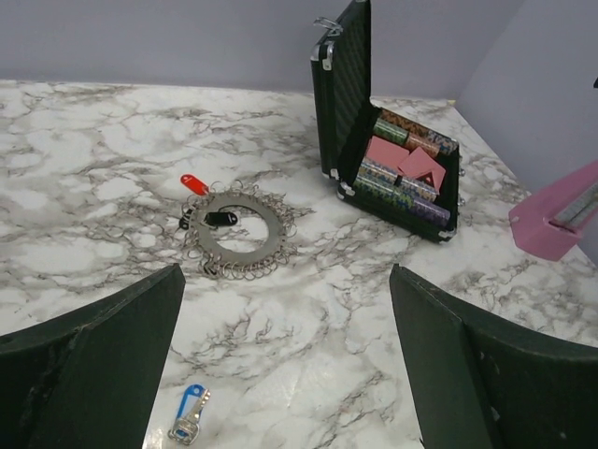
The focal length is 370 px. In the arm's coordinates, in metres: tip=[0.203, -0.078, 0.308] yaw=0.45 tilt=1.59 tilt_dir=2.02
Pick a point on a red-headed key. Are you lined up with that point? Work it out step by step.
Red-headed key: at (190, 181)
Spot straight below the gripper: (212, 432)
Gap right in the image ≈ -0.085 m
Gap up in the image ≈ 0.331 m
Image right, in the arm's axes = (cos(yaw), sin(yaw)) = (cos(0.45), sin(0.45)) = (0.900, 0.435)
Image up, in the arm's axes = (-sin(yaw), cos(yaw)) = (-0.435, 0.900)
Move = gap right * image right + gap up * image up = -0.085 * (0.900, 0.435) + 0.331 * (-0.435, 0.900) = (-0.220, 0.261) m
Goal = tip + move = (0.203, -0.078) + (-0.220, 0.261) = (-0.017, 0.183) m
Distance to move = sqrt((-0.220)^2 + 0.261^2) = 0.341 m
Lined up (within 0.02 m)? 0.341 >= 0.02, so no
